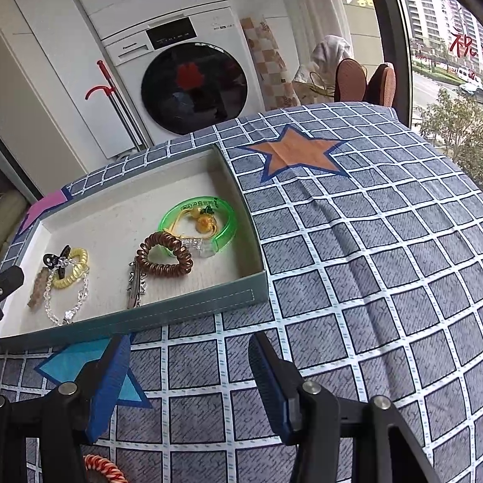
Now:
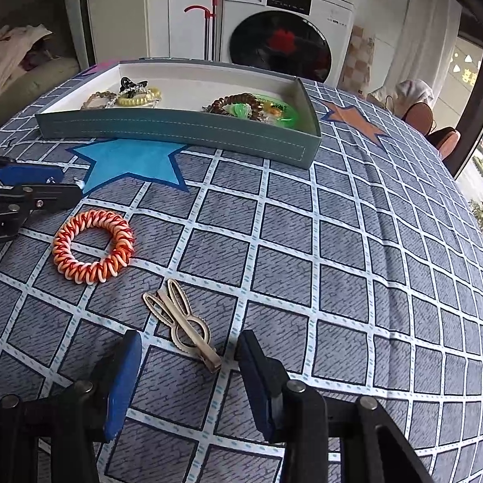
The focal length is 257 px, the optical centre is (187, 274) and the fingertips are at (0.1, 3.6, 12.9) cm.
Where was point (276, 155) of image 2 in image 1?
[224, 308]
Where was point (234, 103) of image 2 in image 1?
[158, 244]
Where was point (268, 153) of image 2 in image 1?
[215, 310]
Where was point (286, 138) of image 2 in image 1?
[228, 292]
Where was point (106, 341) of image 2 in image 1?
out of view
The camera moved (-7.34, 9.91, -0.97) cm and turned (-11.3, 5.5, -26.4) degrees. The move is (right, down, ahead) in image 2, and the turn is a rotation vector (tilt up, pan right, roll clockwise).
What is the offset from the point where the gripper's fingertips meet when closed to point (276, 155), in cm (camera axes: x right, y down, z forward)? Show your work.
In image 1: (224, 308)
Lens distortion: too large to triangulate
Estimated depth ≈ 19.9 cm
Right of the camera ≈ 7.8 cm
Down from the camera ≈ -10.4 cm
From the fingertips = (right, down, depth) − fingertips = (7.8, -10.4, 19.9) − (0.1, 3.6, 12.9) = (7.7, -14.0, 7.0) cm
If I closed now, would that point be between the fingertips? no
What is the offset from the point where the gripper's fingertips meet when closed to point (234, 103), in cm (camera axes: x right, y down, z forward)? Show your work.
In image 1: (158, 244)
Lens distortion: too large to triangulate
Estimated depth ≈ 23.1 cm
Right of the camera ≈ 5.1 cm
Down from the camera ≈ -18.5 cm
From the fingertips = (right, down, depth) − fingertips = (5.1, -18.5, 23.1) − (0.1, 3.6, 12.9) = (5.0, -22.1, 10.2) cm
If I closed now, would that point be between the fingertips? no
